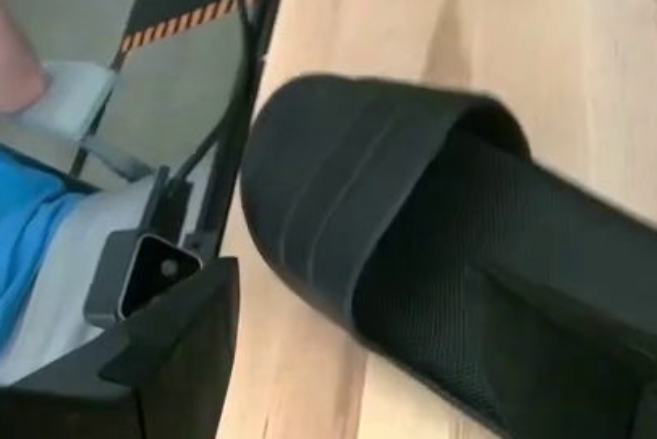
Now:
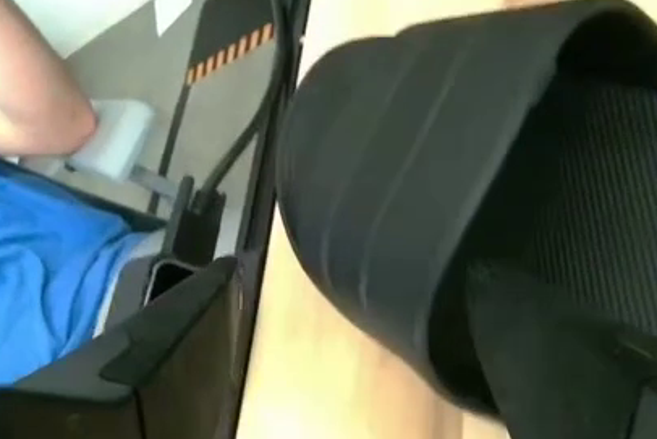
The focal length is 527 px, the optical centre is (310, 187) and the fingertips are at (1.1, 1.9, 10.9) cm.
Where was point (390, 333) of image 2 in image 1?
[325, 302]
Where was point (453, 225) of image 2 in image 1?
[372, 237]
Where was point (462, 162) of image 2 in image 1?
[387, 190]
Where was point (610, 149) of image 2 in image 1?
[481, 189]
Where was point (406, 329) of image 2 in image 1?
[338, 301]
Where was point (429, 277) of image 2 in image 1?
[354, 267]
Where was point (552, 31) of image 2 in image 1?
[451, 114]
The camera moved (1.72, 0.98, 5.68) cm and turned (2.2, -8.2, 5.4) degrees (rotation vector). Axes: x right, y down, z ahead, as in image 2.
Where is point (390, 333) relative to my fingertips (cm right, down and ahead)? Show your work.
Same point in image 1: (325, 302)
Lens distortion: small
Without the rotation = (325, 302) rotated by (-2.2, 8.2, -5.4) degrees = (414, 320)
Parallax in x = 414 - 390 = 24 px
Pixels from centre = 414 - 310 = 104 px
Depth = (focal length * move right - pixels from centre * move ahead) / parallax = (527 * 1.72 - 104 * 5.68) / 24 = (906.44 - 590.72) / 24 = 315.72 / 24 = 13.2 cm
Right of the camera = (x - centre x) * depth / focal length = (390 - 310) * 13.2 / 527 = 2.0 cm
Down from the camera = (y - centre y) * depth / focal length = (333 - 187) * 13.2 / 527 = 3.7 cm
Offset = (right, down, depth) - fingertips = (2.0, 3.7, 13.2) - (1.1, 1.9, 10.9) = (0.9, 1.8, 2.3) cm
Between the fingers? no
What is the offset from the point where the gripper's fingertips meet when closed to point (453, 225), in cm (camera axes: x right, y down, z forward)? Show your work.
Same point in image 1: (372, 237)
Lens distortion: small, but the point shifts too little to triangulate reliably
Depth by eye: about 11.1 cm
Right of the camera = (x - centre x) * depth / focal length = (453 - 310) * 11.1 / 527 = 3.0 cm
Down from the camera = (y - centre y) * depth / focal length = (225 - 187) * 11.1 / 527 = 0.8 cm
Offset = (right, down, depth) - fingertips = (3.0, 0.8, 11.1) - (1.1, 1.9, 10.9) = (1.9, -1.1, 0.2) cm
Between the fingers? maybe
